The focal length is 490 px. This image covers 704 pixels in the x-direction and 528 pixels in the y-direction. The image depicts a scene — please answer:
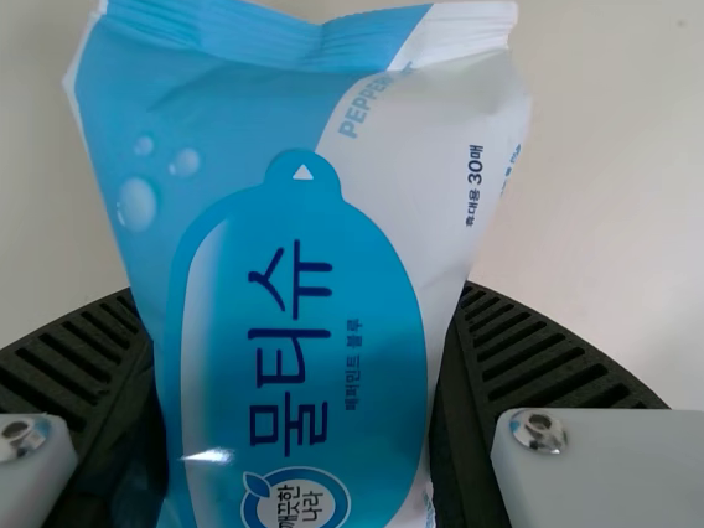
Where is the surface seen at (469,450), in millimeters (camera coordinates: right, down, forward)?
(18, 28, 74)

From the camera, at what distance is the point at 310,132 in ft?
0.26

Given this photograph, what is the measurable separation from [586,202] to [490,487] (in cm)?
13.5

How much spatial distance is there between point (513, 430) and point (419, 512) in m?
0.04

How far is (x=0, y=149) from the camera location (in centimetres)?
14.6

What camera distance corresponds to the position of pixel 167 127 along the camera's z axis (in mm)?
78

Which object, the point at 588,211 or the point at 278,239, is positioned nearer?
the point at 278,239

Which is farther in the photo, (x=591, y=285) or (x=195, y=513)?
(x=591, y=285)

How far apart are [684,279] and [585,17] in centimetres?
10.3

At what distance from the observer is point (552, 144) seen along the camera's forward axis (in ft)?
0.55

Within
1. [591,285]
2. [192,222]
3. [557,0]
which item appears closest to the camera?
[192,222]

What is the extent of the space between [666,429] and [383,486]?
0.05 meters

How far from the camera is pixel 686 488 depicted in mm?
59

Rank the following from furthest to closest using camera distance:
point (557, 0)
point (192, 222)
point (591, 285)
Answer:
1. point (591, 285)
2. point (557, 0)
3. point (192, 222)

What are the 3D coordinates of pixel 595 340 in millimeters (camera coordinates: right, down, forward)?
(92, 29, 184)

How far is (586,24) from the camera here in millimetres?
161

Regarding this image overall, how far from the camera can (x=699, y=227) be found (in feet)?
0.59

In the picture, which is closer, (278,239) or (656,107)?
(278,239)

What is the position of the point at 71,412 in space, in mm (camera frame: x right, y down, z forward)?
(-44, 23, 76)

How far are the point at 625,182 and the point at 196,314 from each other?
15.9 cm

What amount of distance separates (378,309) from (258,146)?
3.5cm

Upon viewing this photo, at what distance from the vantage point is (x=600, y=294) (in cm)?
18.0

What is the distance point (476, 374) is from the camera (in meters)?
0.09
